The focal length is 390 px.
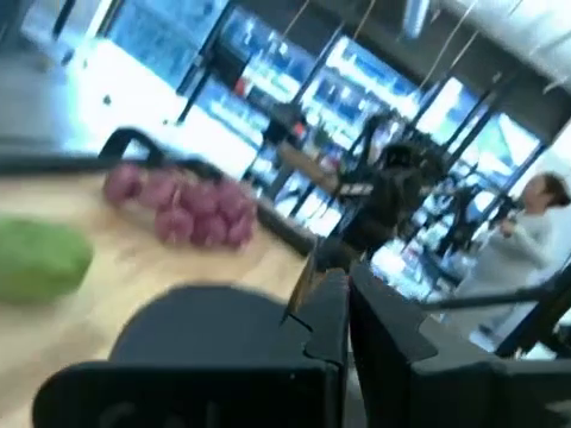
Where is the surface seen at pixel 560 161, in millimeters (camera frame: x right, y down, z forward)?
(2981, -574, 3955)

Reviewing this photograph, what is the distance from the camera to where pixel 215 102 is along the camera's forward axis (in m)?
4.449

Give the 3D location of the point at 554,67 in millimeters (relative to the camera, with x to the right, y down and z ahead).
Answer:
(2831, -1545, 3846)

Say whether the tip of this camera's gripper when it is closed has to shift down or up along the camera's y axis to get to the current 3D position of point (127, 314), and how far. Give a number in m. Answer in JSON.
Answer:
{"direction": "down", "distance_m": 0.072}

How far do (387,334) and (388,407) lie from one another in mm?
14

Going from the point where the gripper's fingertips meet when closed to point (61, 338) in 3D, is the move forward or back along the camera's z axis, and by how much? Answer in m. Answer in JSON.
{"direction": "forward", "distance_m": 0.192}

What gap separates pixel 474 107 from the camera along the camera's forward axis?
13.602 ft

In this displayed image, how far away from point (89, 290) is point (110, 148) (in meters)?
0.412

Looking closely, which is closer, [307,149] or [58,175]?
[58,175]

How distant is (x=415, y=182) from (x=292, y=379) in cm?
56.3

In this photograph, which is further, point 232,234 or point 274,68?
point 274,68

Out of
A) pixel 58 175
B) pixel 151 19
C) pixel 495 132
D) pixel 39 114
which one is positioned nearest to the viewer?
pixel 58 175

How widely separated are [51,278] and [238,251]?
33.9cm

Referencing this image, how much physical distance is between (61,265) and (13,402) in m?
0.093

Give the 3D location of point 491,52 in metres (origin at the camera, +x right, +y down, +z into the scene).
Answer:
(2.261, -1.767, 4.065)

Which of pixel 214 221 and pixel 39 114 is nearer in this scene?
pixel 214 221

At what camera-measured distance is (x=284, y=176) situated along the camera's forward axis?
2173 mm

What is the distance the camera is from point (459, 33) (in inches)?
161.32

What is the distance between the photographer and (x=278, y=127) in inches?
149.29

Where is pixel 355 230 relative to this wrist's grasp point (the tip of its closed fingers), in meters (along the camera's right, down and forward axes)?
(0.117, 0.011, 0.625)

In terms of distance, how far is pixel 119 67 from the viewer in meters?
4.705

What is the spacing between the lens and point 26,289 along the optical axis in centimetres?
28.8

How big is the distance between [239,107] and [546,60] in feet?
10.845

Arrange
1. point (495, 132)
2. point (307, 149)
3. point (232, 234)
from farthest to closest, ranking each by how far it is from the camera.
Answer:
point (495, 132) > point (307, 149) > point (232, 234)

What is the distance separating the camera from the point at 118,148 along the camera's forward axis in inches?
27.67

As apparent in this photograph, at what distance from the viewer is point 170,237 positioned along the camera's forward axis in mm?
503

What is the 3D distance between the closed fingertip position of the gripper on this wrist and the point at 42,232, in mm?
282
